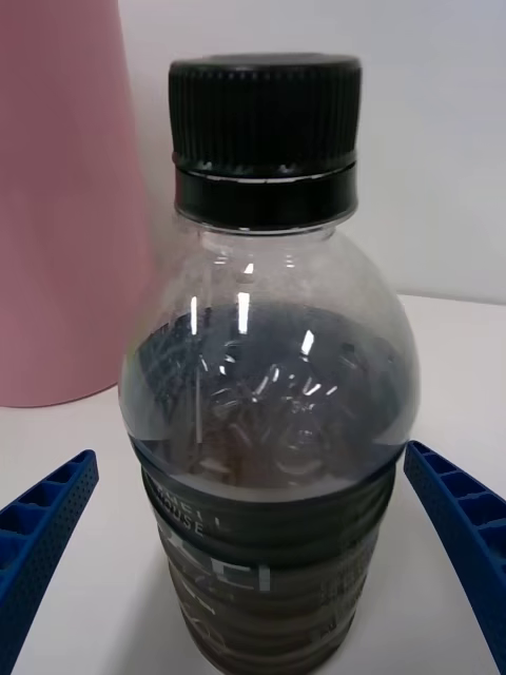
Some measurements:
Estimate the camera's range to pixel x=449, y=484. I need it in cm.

Depth: 11.8 centimetres.

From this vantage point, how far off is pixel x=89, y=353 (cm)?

The depth is 24.8 centimetres.

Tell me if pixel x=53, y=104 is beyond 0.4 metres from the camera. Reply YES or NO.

NO

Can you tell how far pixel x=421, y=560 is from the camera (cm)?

The depth is 17.8 centimetres.

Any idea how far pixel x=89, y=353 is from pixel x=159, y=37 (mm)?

I get 236 millimetres.

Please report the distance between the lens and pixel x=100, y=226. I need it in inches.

The depth is 8.7 inches.

